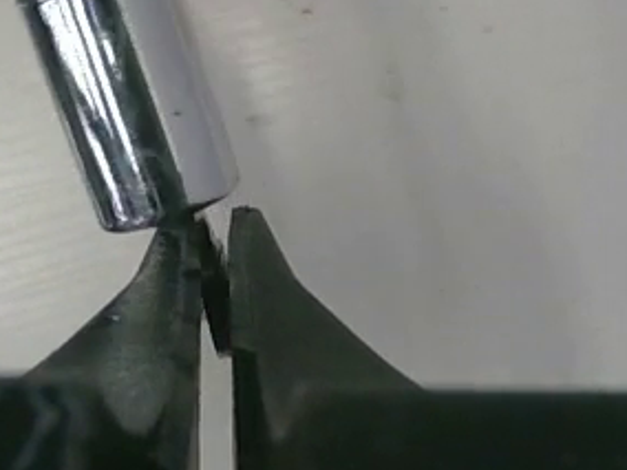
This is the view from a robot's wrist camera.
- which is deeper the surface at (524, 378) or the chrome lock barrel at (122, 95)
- the surface at (524, 378)
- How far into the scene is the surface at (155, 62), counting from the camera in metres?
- approximately 0.123 m
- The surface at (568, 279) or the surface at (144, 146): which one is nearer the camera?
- the surface at (144, 146)
